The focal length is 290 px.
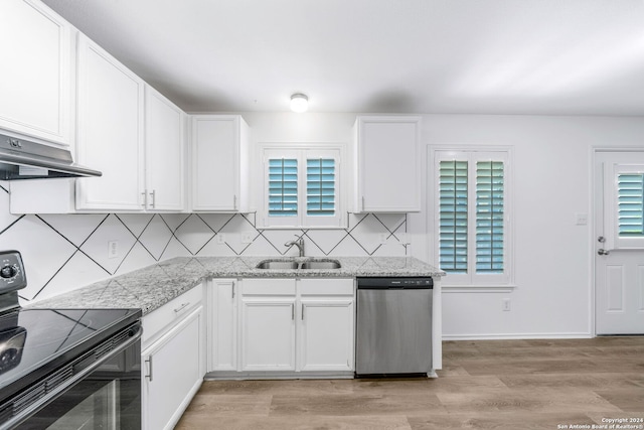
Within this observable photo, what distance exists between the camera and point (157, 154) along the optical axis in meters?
2.06

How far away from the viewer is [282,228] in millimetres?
2975

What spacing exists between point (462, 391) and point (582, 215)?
2.35 m

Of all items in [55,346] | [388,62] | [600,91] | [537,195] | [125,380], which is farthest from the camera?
[537,195]

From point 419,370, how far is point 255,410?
126 centimetres

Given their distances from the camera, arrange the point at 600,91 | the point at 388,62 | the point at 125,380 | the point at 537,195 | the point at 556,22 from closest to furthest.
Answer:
the point at 125,380, the point at 556,22, the point at 388,62, the point at 600,91, the point at 537,195

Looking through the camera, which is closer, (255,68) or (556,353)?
(255,68)

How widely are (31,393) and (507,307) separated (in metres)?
3.61

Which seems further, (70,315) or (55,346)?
(70,315)

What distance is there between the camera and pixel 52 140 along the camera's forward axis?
4.01 ft

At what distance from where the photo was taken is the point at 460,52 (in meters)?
1.93

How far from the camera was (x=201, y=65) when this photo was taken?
210 cm

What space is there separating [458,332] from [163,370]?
9.06 ft

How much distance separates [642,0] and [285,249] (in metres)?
2.88

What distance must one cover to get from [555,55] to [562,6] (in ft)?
1.89

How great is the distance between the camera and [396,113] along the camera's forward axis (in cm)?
303

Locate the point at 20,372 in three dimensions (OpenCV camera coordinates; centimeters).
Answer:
(-86, 45, 82)

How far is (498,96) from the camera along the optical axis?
2.62m

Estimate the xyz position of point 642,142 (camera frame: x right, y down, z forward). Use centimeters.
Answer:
(343, -77, 310)

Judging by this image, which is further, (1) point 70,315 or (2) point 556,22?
(2) point 556,22

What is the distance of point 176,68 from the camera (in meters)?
2.14

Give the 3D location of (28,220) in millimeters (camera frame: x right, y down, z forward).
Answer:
(-1475, 25, 1458)

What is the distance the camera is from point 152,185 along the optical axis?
198cm
